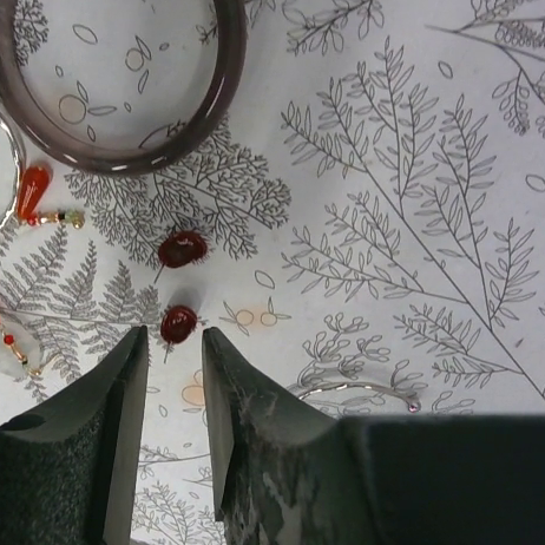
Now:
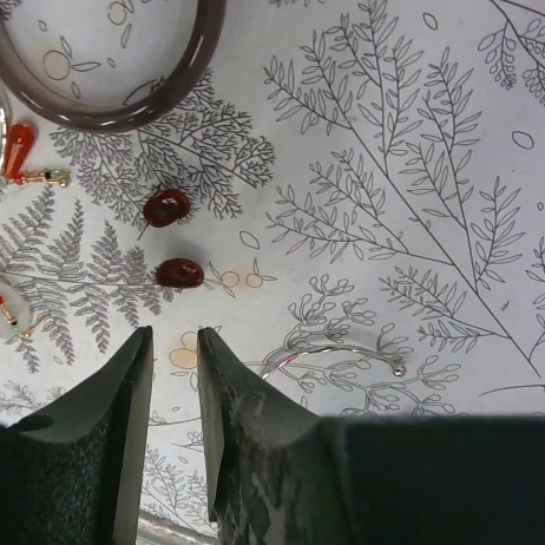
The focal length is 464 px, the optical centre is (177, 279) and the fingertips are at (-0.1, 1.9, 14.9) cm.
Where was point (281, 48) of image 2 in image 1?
[298, 95]
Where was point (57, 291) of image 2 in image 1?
[68, 330]
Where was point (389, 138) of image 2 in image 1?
[405, 181]
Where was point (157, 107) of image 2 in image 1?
[175, 152]
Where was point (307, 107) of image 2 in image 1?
[323, 151]
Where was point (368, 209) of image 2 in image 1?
[383, 249]
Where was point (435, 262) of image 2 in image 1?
[450, 300]
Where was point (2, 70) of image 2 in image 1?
[18, 114]
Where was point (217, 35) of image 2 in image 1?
[237, 82]
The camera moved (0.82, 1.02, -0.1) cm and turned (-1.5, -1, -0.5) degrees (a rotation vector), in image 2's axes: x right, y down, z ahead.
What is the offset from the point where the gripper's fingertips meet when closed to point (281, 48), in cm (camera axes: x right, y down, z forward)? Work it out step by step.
In image 1: (298, 95)
Lens distortion: small
Without the rotation = (298, 95) rotated by (1.5, 1, 0.5) degrees = (310, 81)
Disparity in y = 81 - 48 = 33 px
Pixels from centre = 81 - 279 = -198 px
Depth = (focal length * move down - pixels from centre * move ahead) / disparity = (464 * 1.02 - (-198) * (-0.1)) / 33 = (473.28 - 19.8) / 33 = 453.48 / 33 = 13.7 cm
Right of the camera = (x - centre x) * depth / focal length = (281 - 177) * 13.7 / 464 = 3.1 cm
Down from the camera = (y - centre y) * depth / focal length = (48 - 279) * 13.7 / 464 = -6.8 cm
From the fingertips = (right, down, depth) - fingertips = (3.1, -6.8, 13.7) - (-0.1, 1.9, 14.9) = (3.2, -8.7, -1.2) cm
Between the fingers? no
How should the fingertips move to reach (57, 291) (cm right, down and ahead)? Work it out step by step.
In image 1: (68, 330)
Lens distortion: small
Without the rotation = (68, 330) rotated by (1.5, 1, 0.5) degrees = (76, 317)
Disparity in y = 317 - 291 = 26 px
Pixels from centre = 317 - 279 = 38 px
Depth = (focal length * move down - pixels from centre * move ahead) / disparity = (464 * 1.02 - 38 * (-0.1)) / 26 = (473.28 - (-3.8)) / 26 = 477.08 / 26 = 18.3 cm
Right of the camera = (x - centre x) * depth / focal length = (57 - 177) * 18.3 / 464 = -4.7 cm
Down from the camera = (y - centre y) * depth / focal length = (291 - 279) * 18.3 / 464 = 0.5 cm
From the fingertips = (right, down, depth) - fingertips = (-4.7, 0.5, 18.3) - (-0.1, 1.9, 14.9) = (-4.6, -1.4, 3.4) cm
Between the fingers? no
